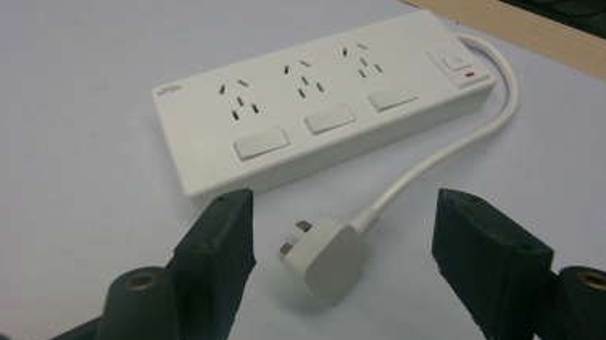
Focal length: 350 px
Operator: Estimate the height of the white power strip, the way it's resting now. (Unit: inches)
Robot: It's 1.1 inches tall.
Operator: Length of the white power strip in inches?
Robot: 8.3 inches.
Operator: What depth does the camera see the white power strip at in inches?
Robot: Looks like 8.3 inches.
